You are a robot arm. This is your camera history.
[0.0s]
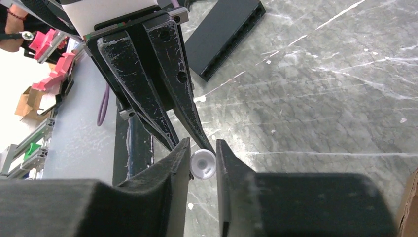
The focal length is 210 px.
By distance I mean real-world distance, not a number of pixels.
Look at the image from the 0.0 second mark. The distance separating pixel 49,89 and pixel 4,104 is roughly 55.6 in.
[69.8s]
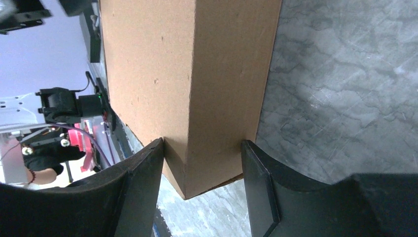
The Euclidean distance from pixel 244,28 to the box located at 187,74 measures 1.5 in.
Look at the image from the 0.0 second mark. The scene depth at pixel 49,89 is 32.1 in.
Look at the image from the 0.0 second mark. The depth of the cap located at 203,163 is 5.7 in.
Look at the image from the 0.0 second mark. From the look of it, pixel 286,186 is 1.3 in from the camera.
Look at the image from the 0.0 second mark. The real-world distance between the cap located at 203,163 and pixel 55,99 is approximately 33.7 in.
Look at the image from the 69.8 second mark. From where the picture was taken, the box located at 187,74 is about 4.1 in away.
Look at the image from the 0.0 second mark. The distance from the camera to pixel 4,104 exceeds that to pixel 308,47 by 56.6 in.
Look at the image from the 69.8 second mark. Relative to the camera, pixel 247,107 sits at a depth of 5.1 in.
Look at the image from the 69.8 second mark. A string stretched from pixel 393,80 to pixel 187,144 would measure 3.9 in.
